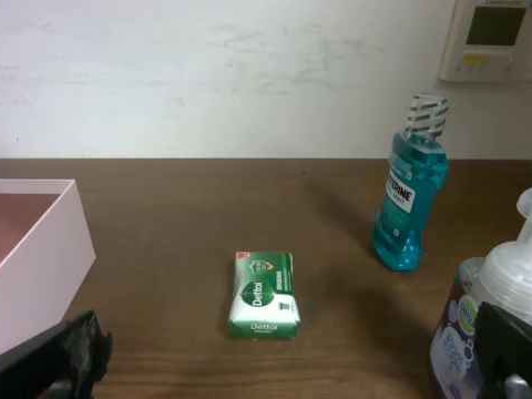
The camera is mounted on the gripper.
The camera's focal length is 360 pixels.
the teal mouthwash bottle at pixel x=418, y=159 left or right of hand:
Right
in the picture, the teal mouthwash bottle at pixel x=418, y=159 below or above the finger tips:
Above
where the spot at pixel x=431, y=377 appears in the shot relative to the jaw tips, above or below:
Below
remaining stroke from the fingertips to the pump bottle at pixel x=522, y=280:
0.086 m
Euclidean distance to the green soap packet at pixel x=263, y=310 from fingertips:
0.202 m
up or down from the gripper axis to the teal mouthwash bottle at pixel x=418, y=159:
Down
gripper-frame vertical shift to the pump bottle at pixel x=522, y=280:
0.049 m down
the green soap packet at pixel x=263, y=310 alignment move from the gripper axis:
0.010 m left, 0.131 m down
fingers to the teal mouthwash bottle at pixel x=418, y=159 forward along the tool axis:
0.243 m
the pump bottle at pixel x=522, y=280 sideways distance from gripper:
0.134 m right
